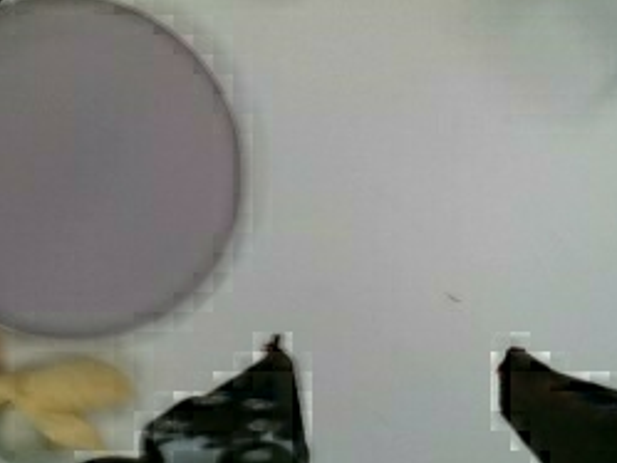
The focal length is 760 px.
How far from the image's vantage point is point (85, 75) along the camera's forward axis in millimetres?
496

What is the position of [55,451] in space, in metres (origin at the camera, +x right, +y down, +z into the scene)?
(-0.167, 0.146, 0.496)

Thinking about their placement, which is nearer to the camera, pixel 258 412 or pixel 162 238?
pixel 258 412

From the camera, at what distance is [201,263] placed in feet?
1.656

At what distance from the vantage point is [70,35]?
1.628 ft

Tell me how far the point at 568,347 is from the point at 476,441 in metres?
0.088

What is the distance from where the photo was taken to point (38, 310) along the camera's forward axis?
1.611 ft

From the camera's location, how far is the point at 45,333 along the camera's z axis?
491 mm

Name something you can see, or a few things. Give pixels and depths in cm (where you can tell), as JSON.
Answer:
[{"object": "round pale purple plate", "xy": [68, 159], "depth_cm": 49.5}, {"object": "yellow peeled banana", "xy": [43, 394]}, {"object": "large flat white table", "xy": [462, 179]}]

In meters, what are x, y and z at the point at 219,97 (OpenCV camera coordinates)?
(-0.060, -0.090, 0.511)

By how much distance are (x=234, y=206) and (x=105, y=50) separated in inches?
5.25

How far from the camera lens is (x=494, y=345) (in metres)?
0.521

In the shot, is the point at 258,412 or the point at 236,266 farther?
the point at 236,266

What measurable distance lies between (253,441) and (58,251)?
0.412 metres

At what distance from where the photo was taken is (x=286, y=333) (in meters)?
0.510

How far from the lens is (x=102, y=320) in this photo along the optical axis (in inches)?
19.51

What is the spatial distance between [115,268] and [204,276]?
59mm
